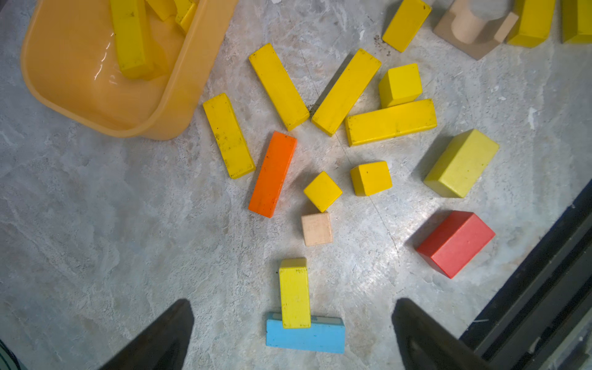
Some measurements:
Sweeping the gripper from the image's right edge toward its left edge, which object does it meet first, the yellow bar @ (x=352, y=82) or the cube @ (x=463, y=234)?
the cube
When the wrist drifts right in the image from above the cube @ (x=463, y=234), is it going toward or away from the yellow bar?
away from
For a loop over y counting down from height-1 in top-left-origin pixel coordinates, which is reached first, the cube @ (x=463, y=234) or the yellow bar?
the cube
